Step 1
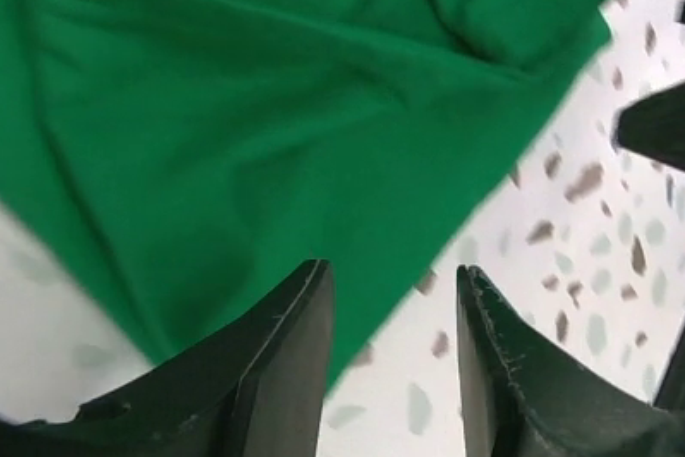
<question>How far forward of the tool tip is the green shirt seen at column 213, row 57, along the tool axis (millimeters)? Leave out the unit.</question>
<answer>68</answer>
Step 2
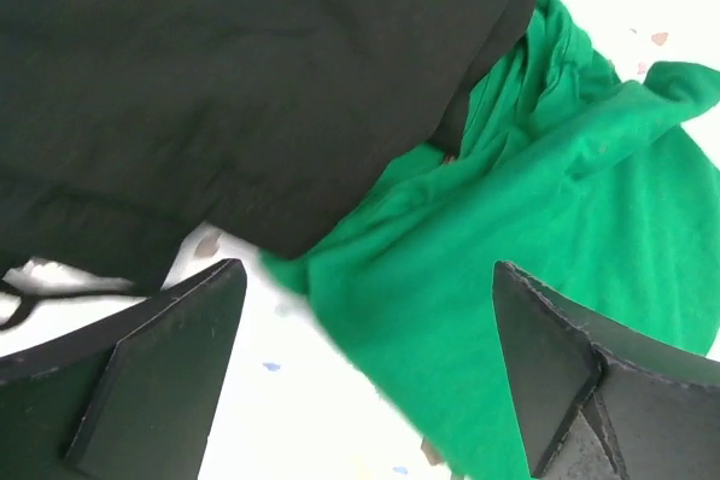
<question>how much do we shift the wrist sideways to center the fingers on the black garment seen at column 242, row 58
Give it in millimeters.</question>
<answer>left: 47</answer>
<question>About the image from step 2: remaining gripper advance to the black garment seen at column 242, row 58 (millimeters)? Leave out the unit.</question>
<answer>72</answer>
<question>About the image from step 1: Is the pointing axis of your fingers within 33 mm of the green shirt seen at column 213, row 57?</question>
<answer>Nope</answer>
